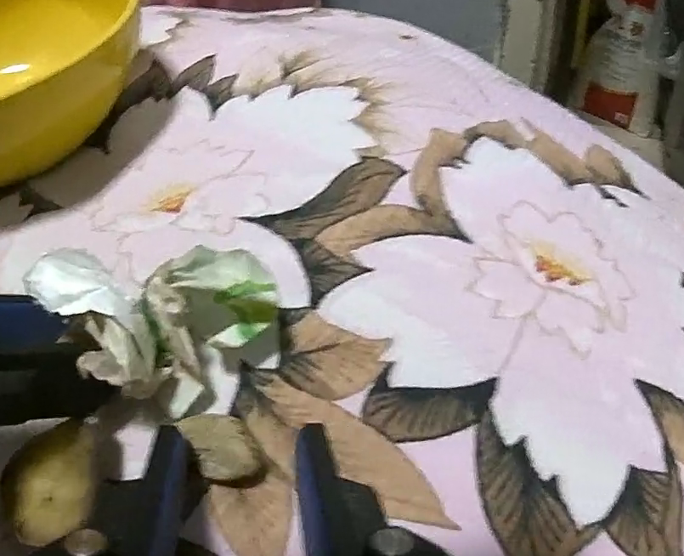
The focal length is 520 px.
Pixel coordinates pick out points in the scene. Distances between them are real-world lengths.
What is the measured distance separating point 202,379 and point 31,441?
0.049 metres

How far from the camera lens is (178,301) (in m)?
0.116

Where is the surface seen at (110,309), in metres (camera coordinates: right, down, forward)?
(-0.052, 0.007, 0.111)

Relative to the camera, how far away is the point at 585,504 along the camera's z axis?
105mm

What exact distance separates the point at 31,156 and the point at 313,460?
0.146 metres

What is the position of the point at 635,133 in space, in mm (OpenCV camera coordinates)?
(830, -400, 1249)

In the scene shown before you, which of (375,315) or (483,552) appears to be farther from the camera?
(375,315)

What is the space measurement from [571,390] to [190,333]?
0.095 metres

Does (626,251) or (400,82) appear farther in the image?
(400,82)

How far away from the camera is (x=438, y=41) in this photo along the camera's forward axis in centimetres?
23.5

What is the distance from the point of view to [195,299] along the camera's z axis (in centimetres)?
11.9

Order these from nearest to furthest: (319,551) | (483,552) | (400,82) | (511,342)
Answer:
1. (319,551)
2. (483,552)
3. (511,342)
4. (400,82)

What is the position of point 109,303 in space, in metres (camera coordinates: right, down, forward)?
(-0.053, 0.005, 0.112)

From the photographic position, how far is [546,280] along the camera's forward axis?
0.135 metres

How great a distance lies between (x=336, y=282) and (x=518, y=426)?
0.061 m

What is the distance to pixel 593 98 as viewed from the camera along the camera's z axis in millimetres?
1270

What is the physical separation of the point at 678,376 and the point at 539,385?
0.042 meters

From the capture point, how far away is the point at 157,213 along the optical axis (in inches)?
6.54

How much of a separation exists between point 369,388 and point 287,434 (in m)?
0.023

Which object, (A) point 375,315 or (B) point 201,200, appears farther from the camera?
(B) point 201,200

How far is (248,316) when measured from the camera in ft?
0.403

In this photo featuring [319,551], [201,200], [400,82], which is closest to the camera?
[319,551]

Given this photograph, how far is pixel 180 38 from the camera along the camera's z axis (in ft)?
0.782
